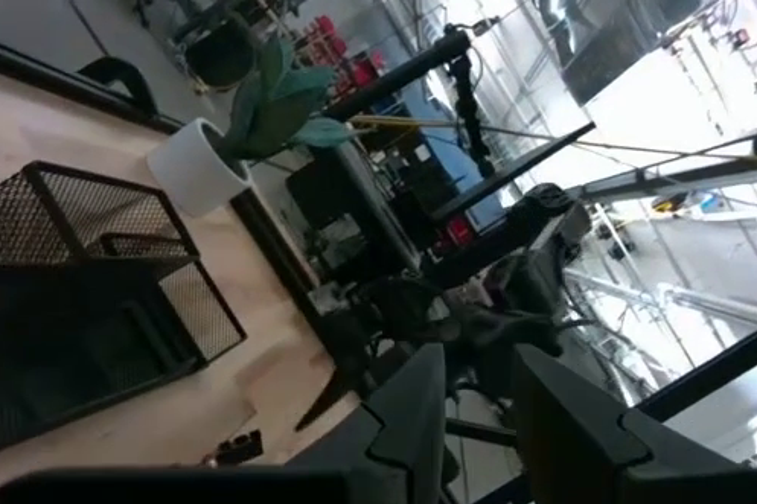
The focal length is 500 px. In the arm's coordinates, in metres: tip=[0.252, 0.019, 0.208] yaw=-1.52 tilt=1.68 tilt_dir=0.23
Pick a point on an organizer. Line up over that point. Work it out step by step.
Organizer: pixel (73, 297)
Where the gripper would land: below the image
Gap right in the image: about -0.104 m
Gap up in the image: about 0.169 m
Image right, in the arm's axes = (cos(yaw), sin(yaw)) = (cos(-1.52), sin(-1.52)) = (0.051, -0.999)
Image up, in the arm's axes = (-sin(yaw), cos(yaw)) = (0.999, 0.051)
Move = gap right * image right + gap up * image up = -0.104 * (0.051, -0.999) + 0.169 * (0.999, 0.051) = (0.164, 0.113) m
Target = tip + move = (0.252, 0.019) + (0.164, 0.113) = (0.416, 0.132) m
Distance to move = sqrt(0.164^2 + 0.113^2) = 0.199 m
Lined up to begin with (within 0.02 m)? 0.199 >= 0.02, so no
